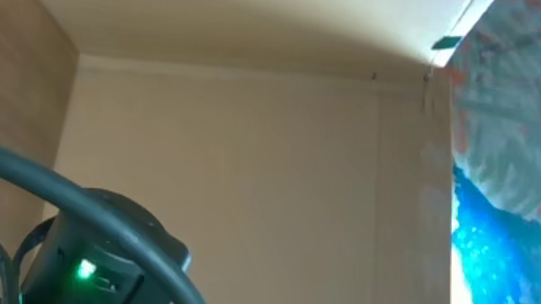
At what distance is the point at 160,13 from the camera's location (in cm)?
90.5

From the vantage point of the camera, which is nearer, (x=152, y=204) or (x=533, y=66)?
(x=152, y=204)

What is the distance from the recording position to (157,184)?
989 mm

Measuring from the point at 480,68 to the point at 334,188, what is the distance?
6.790ft

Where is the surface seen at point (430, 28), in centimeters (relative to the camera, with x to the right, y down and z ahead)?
(27.1, -21.0, 90.5)

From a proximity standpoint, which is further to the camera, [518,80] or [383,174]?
[518,80]

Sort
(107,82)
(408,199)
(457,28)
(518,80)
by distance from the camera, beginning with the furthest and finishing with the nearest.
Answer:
1. (518,80)
2. (107,82)
3. (408,199)
4. (457,28)

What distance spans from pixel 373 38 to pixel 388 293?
461 millimetres

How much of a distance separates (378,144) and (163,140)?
1.387ft

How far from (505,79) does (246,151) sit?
2145mm

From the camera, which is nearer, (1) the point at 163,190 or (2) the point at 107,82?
(1) the point at 163,190

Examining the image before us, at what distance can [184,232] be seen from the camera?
96.1cm

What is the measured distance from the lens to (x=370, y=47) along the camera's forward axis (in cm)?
97.8

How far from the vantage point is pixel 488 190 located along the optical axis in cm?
249.9

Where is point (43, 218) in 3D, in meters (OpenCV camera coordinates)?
(-0.457, 0.134, 0.977)

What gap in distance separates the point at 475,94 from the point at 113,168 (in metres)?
2.190

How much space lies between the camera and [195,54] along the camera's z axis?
3.417 ft

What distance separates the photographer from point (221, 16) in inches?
35.64

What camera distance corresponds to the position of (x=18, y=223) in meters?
0.887

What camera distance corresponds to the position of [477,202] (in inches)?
97.50

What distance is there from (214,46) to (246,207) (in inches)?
12.73

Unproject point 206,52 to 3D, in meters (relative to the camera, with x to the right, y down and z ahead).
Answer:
(-0.133, -0.202, 1.032)

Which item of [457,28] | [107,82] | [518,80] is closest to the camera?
[457,28]
